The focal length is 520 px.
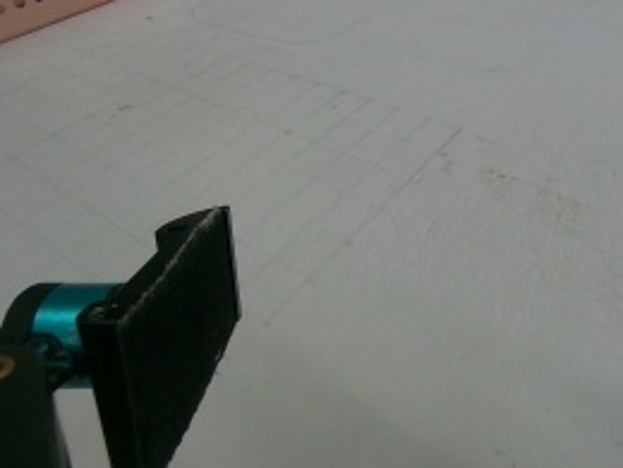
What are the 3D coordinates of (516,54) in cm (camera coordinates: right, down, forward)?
(12.7, -11.2, 30.6)

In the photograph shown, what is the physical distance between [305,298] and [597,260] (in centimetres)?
11.1

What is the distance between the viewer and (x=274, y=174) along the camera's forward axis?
25.4 centimetres

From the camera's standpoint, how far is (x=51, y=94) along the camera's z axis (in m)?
0.349

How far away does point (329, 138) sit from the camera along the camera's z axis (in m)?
0.270

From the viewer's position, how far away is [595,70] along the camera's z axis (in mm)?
280

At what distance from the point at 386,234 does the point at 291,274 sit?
0.042m

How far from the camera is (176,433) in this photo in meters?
0.081

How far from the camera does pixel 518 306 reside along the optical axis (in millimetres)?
178

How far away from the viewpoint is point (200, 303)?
9.0cm

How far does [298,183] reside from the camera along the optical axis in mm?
246

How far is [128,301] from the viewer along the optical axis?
0.239 ft

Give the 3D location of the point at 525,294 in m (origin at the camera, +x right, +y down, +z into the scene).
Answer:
(0.077, 0.022, 0.180)

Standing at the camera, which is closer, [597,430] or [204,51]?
[597,430]

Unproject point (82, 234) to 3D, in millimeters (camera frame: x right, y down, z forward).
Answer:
(-100, 0, 244)

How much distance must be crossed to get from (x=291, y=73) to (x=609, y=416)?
258 millimetres

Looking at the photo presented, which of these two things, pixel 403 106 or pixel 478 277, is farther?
pixel 403 106

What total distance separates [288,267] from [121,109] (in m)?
0.177

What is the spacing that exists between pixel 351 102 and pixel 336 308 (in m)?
0.143

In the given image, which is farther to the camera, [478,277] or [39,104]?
[39,104]

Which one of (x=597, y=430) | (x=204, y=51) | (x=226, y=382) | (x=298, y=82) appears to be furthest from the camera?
(x=204, y=51)

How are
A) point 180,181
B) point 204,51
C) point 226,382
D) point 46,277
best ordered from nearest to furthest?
point 226,382, point 46,277, point 180,181, point 204,51

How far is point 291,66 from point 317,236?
158 mm
